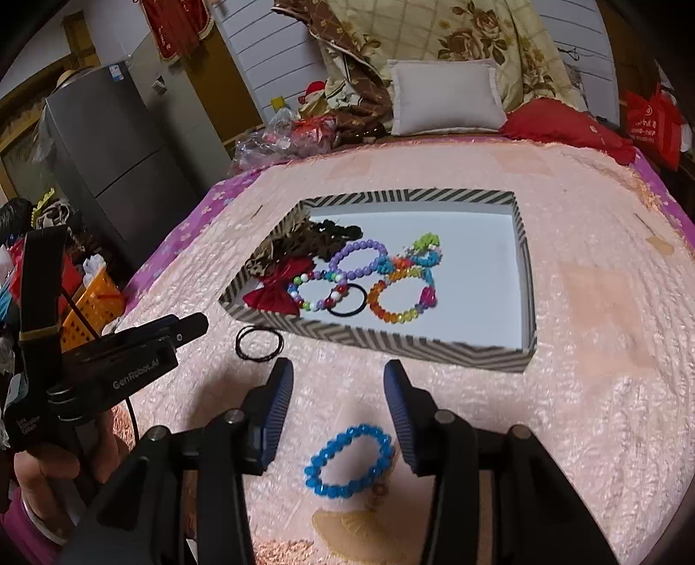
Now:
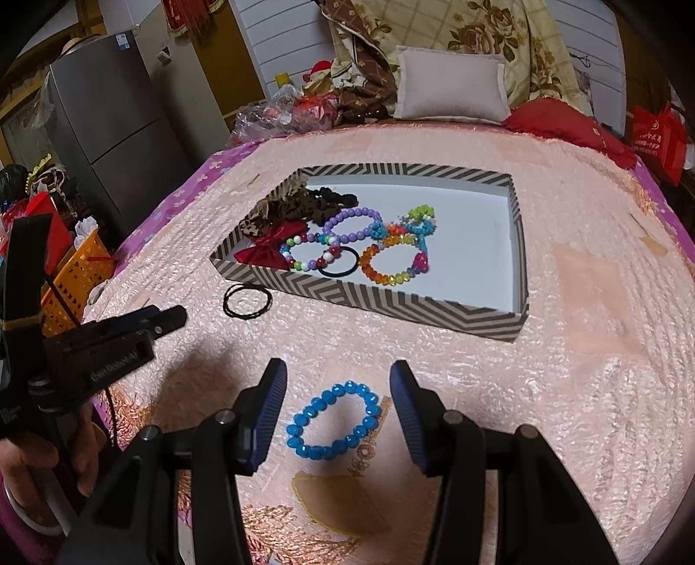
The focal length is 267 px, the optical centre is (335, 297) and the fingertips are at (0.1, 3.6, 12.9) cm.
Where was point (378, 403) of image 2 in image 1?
[391, 444]
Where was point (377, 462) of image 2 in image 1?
[391, 499]
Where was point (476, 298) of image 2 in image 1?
[484, 335]
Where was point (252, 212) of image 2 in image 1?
[257, 251]
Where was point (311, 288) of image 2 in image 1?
[321, 332]
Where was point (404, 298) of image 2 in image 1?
[412, 341]
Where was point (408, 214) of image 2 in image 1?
[413, 245]
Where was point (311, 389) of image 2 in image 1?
[326, 432]
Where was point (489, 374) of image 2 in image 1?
[499, 408]
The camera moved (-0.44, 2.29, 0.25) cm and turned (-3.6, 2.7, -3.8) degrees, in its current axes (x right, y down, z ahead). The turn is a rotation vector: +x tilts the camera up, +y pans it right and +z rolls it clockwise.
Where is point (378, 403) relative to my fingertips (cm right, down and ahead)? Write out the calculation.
Same point in image 1: (391, 444)
Lens distortion: too large to triangulate
Depth by eye: about 17.7 cm
Right of the camera: about 3.0 cm
Down from the camera: about 7.6 cm
From the fingertips = (right, down, depth) - fingertips = (3.0, 7.6, 17.7) - (0.1, 3.6, 12.9) = (2.9, 4.0, 4.8) cm
Is that point where the fingertips would close? no
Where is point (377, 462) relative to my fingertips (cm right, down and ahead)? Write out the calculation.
Same point in image 1: (391, 499)
Lens distortion: too large to triangulate
Depth by eye: about 15.0 cm
Right of the camera: about 2.7 cm
Down from the camera: about 10.9 cm
From the fingertips = (right, down, depth) - fingertips = (2.7, 10.9, 15.0) - (0.1, 3.6, 12.9) = (2.6, 7.3, 2.1) cm
Is that point where the fingertips would close? no
